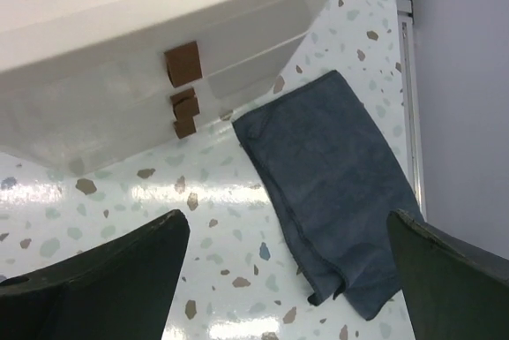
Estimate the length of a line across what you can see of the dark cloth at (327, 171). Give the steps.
Physical span: about 29.4 cm
Edge pixels: (293, 91), (385, 302)
Span in pixels = sqrt((385 - 293)^2 + (302 - 91)^2) = 230 px
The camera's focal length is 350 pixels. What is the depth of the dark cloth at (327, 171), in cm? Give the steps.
Distance from the camera = focal length * physical span / span in pixels = 350 * 29.4 / 230 = 44.7 cm
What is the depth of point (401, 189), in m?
0.463
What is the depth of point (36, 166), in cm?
35.8
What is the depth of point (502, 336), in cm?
6.9
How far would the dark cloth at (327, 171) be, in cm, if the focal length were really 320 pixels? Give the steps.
Distance from the camera = focal length * physical span / span in pixels = 320 * 29.4 / 230 = 40.9 cm
